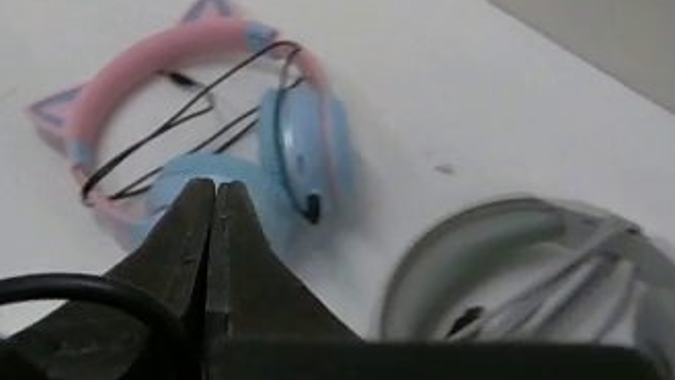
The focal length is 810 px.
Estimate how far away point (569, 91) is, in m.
0.566
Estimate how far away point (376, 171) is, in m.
0.536
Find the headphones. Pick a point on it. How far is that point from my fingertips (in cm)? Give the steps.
Where the fingertips would meet: at (216, 198), depth ≈ 14.9 cm
Headphones: at (300, 177), depth ≈ 45.8 cm
Ahead = object depth - fingertip depth = 45.8 - 14.9 = 30.9 cm
Right of the fingertips ≈ 3.6 cm
Down from the fingertips ≈ 2.8 cm
Straight-line distance = √(ahead² + right² + down²) = √(30.9² + 3.6² + 2.8²) = 31.2 cm
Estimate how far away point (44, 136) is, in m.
0.574
